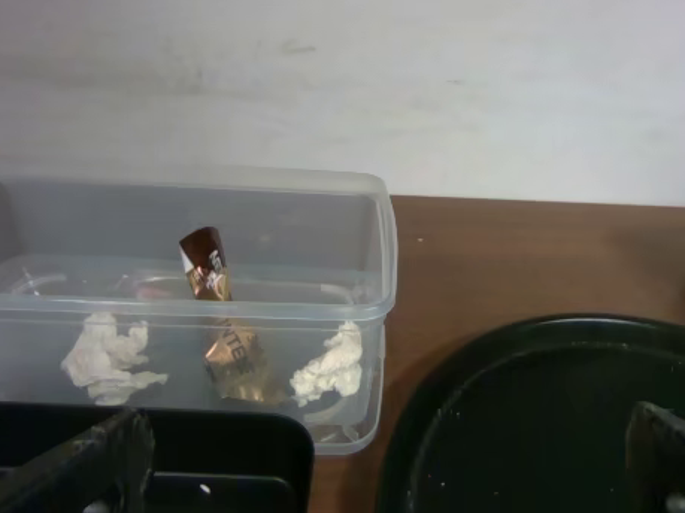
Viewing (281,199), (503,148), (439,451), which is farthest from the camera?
(503,148)

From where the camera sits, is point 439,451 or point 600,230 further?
point 600,230

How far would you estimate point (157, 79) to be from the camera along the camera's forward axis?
0.565 meters

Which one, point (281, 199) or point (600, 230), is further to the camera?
point (600, 230)

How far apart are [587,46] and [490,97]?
0.124m

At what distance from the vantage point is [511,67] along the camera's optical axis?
0.552 meters

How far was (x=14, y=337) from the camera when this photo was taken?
0.822ft

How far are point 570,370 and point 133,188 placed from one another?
372 millimetres

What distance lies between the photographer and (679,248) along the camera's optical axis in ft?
1.744

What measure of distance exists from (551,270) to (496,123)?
20.8 centimetres

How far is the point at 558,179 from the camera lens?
2.029ft

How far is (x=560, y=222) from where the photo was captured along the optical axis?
57.7 cm

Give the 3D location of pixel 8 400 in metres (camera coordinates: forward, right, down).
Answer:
(0.278, -0.178, 0.077)

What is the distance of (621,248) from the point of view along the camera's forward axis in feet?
1.719

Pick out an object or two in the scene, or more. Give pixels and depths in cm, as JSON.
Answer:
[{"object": "box", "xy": [288, 200], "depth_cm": 40.4}]

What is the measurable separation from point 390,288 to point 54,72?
506 millimetres

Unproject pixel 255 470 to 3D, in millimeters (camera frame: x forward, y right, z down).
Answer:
(270, -47, 117)

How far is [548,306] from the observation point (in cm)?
42.7
